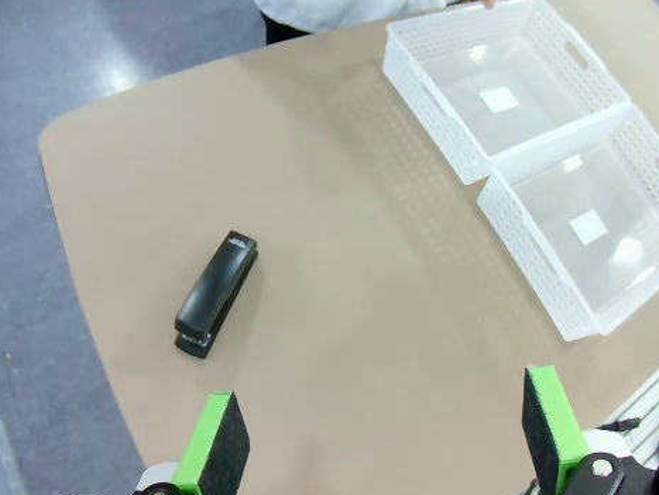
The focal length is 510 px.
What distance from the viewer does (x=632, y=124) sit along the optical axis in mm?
609

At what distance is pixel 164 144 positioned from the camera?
1.796 feet

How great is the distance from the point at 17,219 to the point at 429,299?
1431mm

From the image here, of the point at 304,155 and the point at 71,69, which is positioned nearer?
the point at 304,155

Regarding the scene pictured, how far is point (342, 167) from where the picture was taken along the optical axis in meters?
0.568

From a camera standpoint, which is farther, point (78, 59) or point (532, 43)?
point (78, 59)

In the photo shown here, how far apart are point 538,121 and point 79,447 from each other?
130.7 cm

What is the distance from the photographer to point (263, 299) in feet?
1.621

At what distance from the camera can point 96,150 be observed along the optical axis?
53.2 centimetres

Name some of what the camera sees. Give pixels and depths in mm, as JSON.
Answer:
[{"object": "stapler", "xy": [216, 294], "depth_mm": 434}]

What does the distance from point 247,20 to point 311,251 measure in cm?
167.4

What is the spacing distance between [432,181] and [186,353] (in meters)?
0.330

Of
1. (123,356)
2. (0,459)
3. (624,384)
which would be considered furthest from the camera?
(0,459)

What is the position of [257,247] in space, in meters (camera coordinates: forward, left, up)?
(0.481, 0.068, 0.000)

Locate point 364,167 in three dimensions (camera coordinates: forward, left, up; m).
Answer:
(0.573, -0.040, 0.091)

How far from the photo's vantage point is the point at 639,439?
2.053ft

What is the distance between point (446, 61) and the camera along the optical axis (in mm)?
662

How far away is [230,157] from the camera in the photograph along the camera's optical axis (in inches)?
21.79
